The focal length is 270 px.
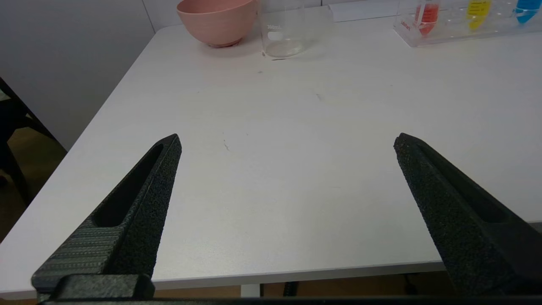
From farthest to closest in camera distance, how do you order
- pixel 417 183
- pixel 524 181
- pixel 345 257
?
pixel 524 181
pixel 345 257
pixel 417 183

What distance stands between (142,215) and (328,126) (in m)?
0.26

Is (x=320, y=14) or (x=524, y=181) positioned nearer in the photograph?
(x=524, y=181)

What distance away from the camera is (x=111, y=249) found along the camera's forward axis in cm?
6.6

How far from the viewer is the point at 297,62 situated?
43.1cm

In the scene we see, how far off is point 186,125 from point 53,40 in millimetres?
552

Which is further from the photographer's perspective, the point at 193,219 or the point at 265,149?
the point at 265,149

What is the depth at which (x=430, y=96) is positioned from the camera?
0.33 meters

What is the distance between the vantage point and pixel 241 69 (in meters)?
0.44

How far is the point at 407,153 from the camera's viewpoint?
0.11m

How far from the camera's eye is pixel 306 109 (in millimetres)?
346

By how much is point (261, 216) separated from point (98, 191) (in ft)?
0.60

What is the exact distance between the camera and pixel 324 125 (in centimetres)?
32.1

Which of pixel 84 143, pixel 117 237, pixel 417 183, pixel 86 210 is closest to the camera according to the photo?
pixel 117 237

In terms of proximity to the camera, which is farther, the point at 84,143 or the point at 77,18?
the point at 77,18

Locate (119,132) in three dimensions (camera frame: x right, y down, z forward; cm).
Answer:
(-19.7, -2.4, 35.9)

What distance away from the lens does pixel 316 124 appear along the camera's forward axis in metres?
0.32

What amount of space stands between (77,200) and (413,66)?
45.2cm

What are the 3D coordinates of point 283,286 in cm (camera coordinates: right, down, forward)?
(1.2, 10.9, 21.7)

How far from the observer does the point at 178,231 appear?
24.5cm

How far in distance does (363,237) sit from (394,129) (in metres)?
0.14

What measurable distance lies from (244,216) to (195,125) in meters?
0.16

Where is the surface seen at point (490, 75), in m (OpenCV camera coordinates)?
(0.287, -0.097, 0.350)
